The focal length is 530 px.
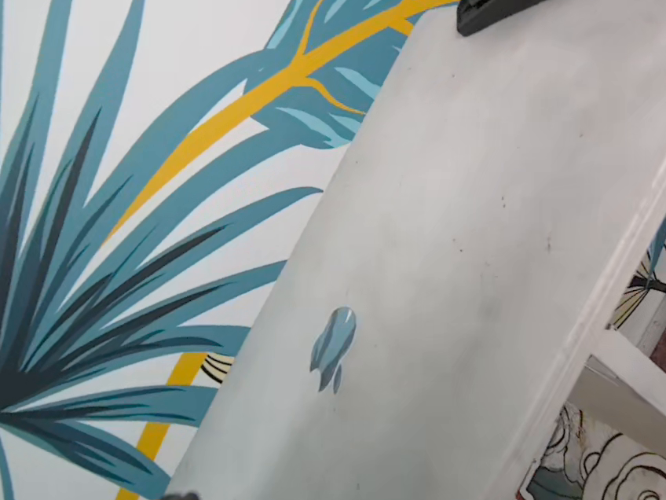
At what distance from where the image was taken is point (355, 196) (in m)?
0.256

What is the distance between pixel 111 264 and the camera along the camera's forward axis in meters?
0.396

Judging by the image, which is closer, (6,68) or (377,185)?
(377,185)

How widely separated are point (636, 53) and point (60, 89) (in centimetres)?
34.9

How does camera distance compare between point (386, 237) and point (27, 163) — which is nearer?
point (386, 237)

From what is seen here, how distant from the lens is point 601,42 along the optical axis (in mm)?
139

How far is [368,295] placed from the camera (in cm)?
20.5

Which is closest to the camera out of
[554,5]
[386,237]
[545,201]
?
[545,201]

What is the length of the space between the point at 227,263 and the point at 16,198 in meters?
0.129

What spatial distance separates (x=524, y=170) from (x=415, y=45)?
13.8cm

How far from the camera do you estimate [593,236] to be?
11.6 cm

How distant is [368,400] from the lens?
17.6cm

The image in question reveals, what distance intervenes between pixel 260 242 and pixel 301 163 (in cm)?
6.3

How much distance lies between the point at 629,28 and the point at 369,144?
0.492 ft

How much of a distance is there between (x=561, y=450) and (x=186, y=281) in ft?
0.898

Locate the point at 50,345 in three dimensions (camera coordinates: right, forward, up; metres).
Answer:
(-0.176, 0.396, -0.056)

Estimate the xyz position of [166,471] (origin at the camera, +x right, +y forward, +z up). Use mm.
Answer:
(-114, 430, -149)

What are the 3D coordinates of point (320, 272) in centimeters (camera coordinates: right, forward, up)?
(-0.4, 25.8, -0.9)

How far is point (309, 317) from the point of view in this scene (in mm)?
250

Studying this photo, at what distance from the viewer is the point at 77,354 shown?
40.2cm

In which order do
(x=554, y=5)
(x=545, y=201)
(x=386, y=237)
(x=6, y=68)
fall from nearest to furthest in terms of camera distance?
1. (x=545, y=201)
2. (x=554, y=5)
3. (x=386, y=237)
4. (x=6, y=68)

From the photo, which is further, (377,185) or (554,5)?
(377,185)

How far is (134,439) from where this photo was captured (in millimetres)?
421
